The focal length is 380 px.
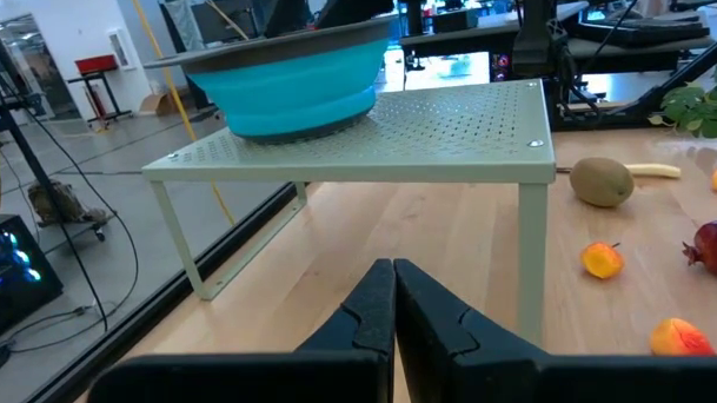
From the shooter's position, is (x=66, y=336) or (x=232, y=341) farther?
(x=66, y=336)

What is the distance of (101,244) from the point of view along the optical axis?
2.509 metres

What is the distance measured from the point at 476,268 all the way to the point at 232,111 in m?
0.263

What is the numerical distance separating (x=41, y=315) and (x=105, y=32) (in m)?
5.060

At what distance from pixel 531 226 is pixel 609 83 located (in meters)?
0.908

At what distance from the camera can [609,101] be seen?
0.728m

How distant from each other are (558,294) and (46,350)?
6.909ft

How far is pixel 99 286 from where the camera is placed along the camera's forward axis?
2.032m

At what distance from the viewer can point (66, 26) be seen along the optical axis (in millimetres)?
5304

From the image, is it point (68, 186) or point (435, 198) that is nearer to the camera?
point (435, 198)

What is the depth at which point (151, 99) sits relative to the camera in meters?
5.976

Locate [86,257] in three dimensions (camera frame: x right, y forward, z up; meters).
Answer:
(-1.725, 2.372, -0.355)

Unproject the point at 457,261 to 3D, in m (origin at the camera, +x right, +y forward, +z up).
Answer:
(0.100, 0.384, -0.060)

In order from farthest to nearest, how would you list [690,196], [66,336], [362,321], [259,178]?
[66,336] → [690,196] → [259,178] → [362,321]

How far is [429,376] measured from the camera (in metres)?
0.071

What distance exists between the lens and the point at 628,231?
14.97 inches

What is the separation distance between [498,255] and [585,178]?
0.149m

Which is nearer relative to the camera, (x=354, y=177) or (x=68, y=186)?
(x=354, y=177)

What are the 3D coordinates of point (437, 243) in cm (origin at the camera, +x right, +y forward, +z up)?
(8.6, 41.8, -4.6)

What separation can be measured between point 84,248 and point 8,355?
38.22 inches

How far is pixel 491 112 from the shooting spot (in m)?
0.297

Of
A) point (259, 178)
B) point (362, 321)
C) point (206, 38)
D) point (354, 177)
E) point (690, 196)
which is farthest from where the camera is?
point (206, 38)

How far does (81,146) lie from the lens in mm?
5182
